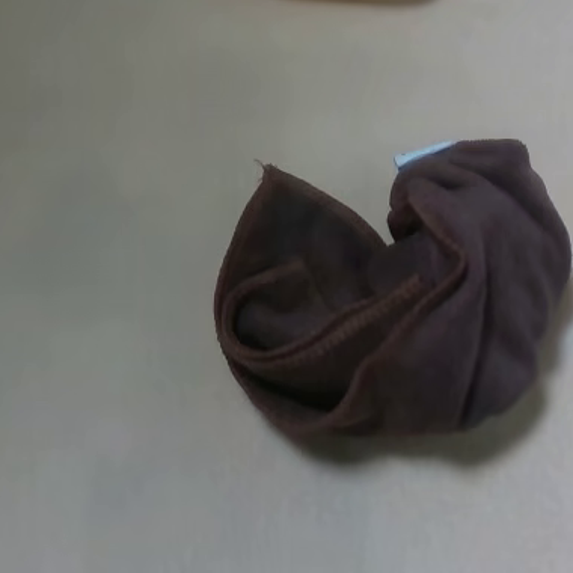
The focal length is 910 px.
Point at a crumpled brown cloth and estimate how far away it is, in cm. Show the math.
Location: (401, 294)
Edges: (215, 315), (568, 273)
Size in pixels = sqrt((568 - 215)^2 + (315 - 273)^2) = 355 px
Physical size: about 13.9 cm
Distance = focal length * physical size / size in pixels = 910 * 13.9 / 355 = 35.6 cm
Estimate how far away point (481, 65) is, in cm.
45.5
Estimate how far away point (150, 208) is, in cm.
41.1
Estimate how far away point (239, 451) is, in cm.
35.4
